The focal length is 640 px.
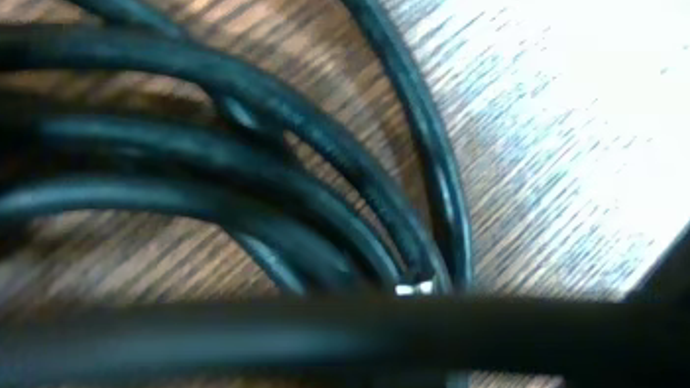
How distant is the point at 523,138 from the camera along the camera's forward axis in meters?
0.12

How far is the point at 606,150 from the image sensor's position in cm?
12.2

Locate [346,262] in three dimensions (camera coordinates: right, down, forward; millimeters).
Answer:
(0, 10, 94)

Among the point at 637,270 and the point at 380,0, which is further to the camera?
the point at 637,270

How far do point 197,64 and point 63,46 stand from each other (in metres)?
0.02

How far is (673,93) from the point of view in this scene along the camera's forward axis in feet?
0.41

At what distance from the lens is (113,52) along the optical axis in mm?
85

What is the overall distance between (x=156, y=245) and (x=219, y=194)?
0.060ft

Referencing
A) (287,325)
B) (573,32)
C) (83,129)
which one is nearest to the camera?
(287,325)

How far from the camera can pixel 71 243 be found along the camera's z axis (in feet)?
0.32

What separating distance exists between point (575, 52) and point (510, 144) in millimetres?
23

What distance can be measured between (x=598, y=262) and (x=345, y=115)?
58 mm

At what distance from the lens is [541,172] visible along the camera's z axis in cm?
11.8

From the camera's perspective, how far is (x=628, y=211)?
0.12 m

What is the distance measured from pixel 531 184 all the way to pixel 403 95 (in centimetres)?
3.2

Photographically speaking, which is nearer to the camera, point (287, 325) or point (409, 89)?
point (287, 325)

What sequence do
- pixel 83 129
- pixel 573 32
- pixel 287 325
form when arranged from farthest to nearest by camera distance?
1. pixel 573 32
2. pixel 83 129
3. pixel 287 325

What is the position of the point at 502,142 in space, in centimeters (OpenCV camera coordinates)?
(2.9, -0.9, 11.6)

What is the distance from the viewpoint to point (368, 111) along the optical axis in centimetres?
10.9

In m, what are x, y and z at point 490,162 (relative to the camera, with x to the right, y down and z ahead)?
(0.027, -0.006, 0.115)

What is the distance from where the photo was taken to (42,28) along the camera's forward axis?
83 millimetres

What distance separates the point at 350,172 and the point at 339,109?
1.8 cm

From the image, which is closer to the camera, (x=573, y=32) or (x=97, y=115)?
(x=97, y=115)
